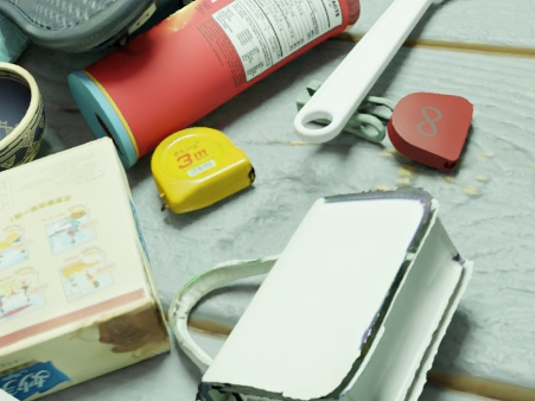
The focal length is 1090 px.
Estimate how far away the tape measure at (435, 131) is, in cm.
74.4
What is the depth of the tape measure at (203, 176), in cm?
76.2
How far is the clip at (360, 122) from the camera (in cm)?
78.0
